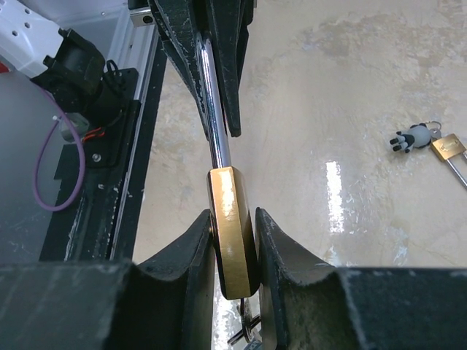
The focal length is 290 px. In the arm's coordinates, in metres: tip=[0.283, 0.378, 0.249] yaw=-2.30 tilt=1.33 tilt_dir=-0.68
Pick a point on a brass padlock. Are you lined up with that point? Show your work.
Brass padlock: pixel (232, 219)
Spot straight below the gripper: (236, 213)
Gap right in the image ~ 0.008 m
Gap up in the image ~ -0.016 m
Image right, in the arm's axes = (cos(yaw), sin(yaw)) = (cos(-2.30), sin(-2.30)) = (-0.666, -0.746)
Image up, in the arm's axes = (-sin(yaw), cos(yaw)) = (0.746, -0.666)
Move = gap right * image right + gap up * image up = 0.008 * (-0.666, -0.746) + (-0.016) * (0.746, -0.666) = (-0.017, 0.005) m
New position = tip + move = (0.283, 0.378) + (-0.017, 0.005) = (0.266, 0.383) m
Distance to move = sqrt((-0.017)**2 + 0.005**2) = 0.018 m
Lined up (within 0.02 m)? 0.018 < 0.02, so yes
